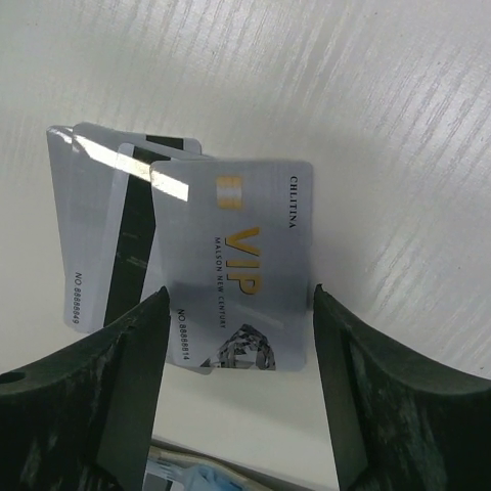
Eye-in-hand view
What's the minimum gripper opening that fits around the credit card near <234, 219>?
~5.5 cm.

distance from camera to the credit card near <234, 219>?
~14.1 cm.

